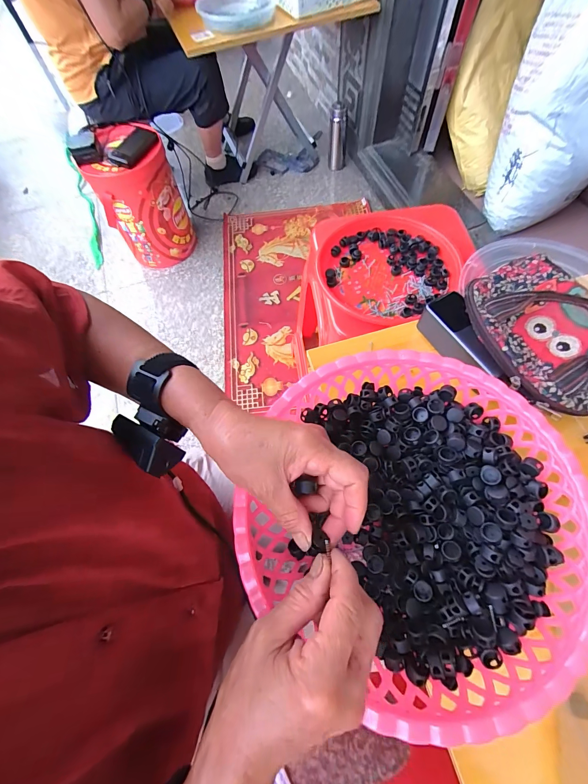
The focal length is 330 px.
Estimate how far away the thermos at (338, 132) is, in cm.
133.5
